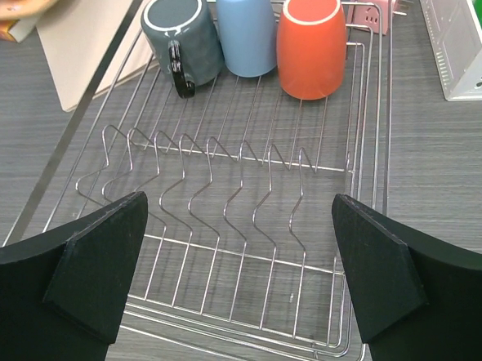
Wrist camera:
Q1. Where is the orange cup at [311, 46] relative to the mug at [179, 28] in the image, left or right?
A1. right

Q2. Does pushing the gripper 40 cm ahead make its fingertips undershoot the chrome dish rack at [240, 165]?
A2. no

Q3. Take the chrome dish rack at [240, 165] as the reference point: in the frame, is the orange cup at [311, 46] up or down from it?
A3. up

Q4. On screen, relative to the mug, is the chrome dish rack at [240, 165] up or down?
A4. down

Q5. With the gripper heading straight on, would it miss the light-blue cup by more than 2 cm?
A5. yes

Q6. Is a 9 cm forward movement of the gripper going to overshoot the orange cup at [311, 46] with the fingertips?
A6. no

